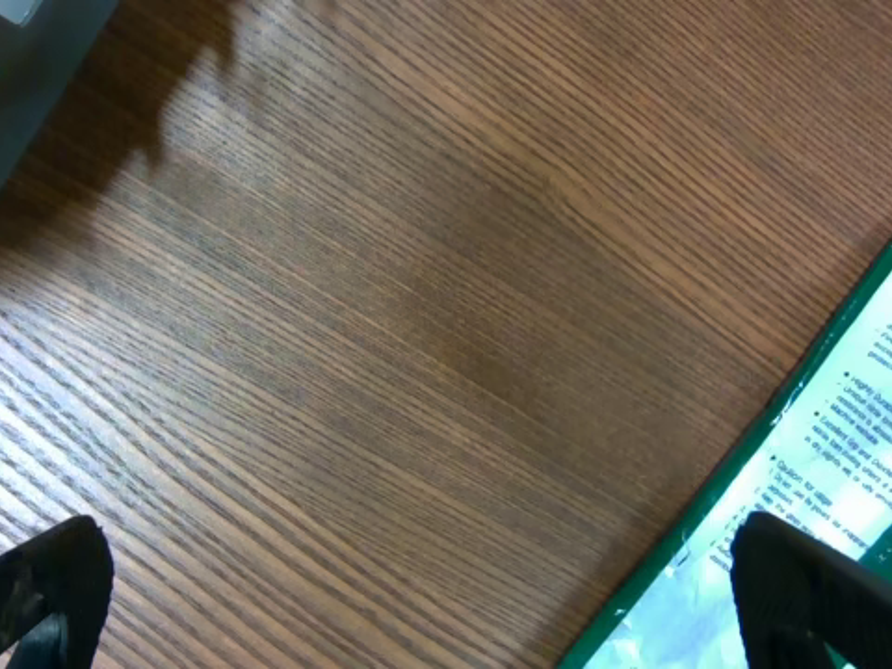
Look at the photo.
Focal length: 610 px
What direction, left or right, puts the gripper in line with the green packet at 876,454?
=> right
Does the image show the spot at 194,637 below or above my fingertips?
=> below
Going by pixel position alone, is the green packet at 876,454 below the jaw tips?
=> no
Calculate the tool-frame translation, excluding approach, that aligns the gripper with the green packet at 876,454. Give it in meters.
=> right by 0.138 meters, down by 0.040 meters
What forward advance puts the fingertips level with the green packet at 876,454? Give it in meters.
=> approximately 0.078 meters
